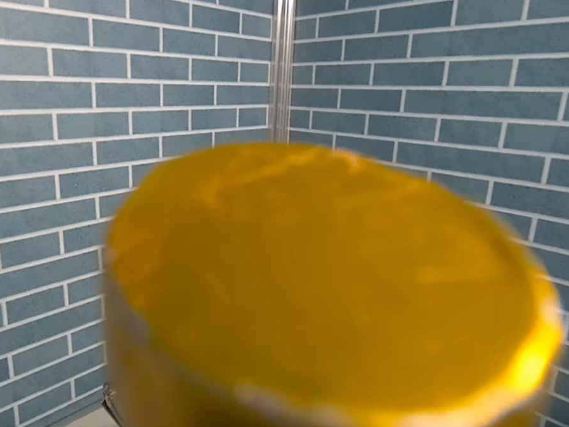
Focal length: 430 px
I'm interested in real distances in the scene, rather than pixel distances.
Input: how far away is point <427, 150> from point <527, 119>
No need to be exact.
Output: 6 inches
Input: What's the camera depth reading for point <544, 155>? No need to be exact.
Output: 26 inches
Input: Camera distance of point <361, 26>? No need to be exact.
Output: 31 inches
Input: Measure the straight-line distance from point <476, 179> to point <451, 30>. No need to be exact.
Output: 9 inches
